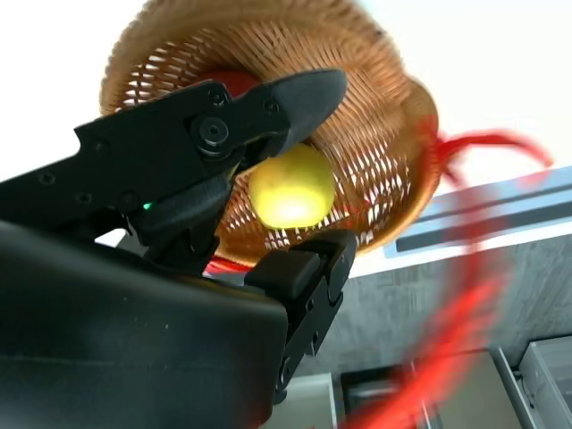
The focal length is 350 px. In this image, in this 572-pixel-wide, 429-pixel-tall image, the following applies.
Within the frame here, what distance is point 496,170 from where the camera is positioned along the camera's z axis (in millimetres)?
315

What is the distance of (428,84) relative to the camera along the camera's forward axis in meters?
0.25

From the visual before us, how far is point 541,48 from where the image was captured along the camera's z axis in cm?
23.2

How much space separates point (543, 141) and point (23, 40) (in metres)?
0.39

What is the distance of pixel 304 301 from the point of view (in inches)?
4.58

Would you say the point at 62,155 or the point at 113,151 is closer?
the point at 113,151

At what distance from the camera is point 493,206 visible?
0.35 m

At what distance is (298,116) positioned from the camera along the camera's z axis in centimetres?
9.8

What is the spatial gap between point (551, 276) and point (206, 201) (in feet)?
6.96

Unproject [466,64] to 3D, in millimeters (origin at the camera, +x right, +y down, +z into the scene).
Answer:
(122, -104, 239)

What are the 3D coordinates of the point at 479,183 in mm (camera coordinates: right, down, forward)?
(179, -31, 328)

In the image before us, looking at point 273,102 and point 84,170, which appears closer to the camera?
point 84,170

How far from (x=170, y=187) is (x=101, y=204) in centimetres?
1.4

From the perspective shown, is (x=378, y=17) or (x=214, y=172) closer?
(x=214, y=172)

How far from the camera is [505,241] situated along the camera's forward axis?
0.40 m

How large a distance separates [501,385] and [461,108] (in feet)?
9.36

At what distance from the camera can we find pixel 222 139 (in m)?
0.08

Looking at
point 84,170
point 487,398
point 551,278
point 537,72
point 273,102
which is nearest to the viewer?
point 84,170

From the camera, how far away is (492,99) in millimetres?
260

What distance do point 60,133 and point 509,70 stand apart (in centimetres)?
33.2

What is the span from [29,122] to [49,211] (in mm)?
254

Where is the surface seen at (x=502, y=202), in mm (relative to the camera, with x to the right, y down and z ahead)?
(215, -15, 351)

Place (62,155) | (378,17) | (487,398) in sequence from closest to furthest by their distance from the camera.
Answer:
(378,17)
(62,155)
(487,398)
